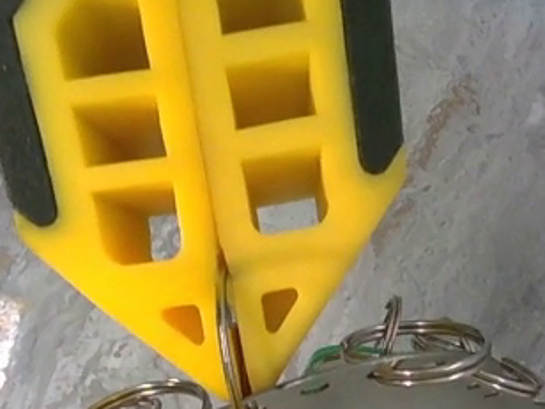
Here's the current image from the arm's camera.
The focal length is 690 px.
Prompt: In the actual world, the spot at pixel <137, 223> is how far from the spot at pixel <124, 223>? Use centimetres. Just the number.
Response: 0.4

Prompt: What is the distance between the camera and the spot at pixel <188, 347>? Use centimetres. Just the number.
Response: 9.3

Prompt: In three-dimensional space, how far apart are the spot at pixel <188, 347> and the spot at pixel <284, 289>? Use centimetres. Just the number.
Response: 1.5

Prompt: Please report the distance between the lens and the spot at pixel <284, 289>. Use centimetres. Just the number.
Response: 9.2

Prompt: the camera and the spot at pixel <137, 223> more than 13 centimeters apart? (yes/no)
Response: no

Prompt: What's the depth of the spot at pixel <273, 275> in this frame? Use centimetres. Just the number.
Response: 9.1

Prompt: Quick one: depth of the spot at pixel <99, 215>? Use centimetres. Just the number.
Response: 8.9

